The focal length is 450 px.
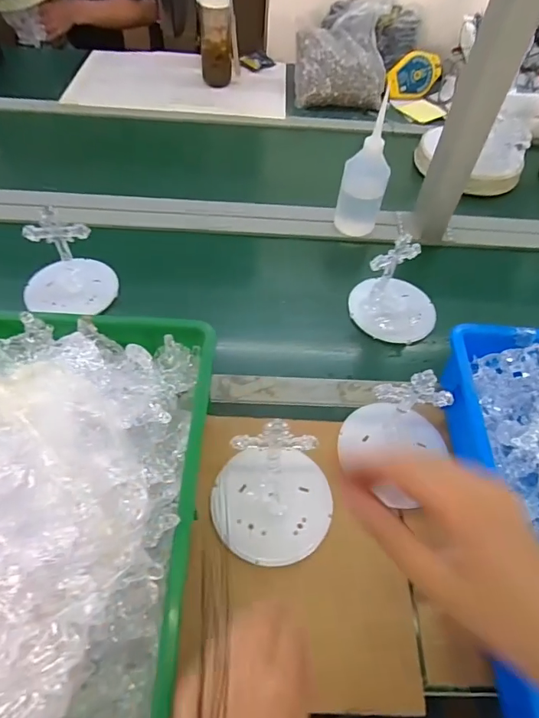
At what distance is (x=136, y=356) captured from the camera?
48.2cm

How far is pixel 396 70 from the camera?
1114mm

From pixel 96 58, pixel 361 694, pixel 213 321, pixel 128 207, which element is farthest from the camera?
pixel 96 58

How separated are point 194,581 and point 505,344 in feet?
1.480

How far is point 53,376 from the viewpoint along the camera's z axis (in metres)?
0.381

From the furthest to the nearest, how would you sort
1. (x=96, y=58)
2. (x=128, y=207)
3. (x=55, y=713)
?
(x=96, y=58), (x=128, y=207), (x=55, y=713)

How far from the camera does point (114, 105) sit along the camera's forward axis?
1.065m

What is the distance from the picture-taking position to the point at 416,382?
1.536 ft

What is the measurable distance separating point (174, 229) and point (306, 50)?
551 mm

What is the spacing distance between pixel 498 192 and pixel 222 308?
2.103 feet

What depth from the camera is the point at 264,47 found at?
48.37 inches

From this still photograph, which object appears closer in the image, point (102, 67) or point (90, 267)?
point (90, 267)

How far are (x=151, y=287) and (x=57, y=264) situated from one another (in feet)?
1.028

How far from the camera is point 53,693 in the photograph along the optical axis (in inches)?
12.14

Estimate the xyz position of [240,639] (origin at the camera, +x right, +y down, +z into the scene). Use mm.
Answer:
(-18, 172, 274)

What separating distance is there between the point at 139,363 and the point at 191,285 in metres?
0.570

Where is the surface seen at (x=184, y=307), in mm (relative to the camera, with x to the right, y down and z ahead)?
(-197, -119, 1035)

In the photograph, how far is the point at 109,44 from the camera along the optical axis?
1402 millimetres

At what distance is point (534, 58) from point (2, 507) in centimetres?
134.1

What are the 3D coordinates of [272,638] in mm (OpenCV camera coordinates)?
(2, 174, 279)

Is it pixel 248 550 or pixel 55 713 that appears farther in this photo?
pixel 248 550

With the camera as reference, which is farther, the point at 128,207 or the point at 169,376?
the point at 128,207

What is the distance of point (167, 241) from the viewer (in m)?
0.982
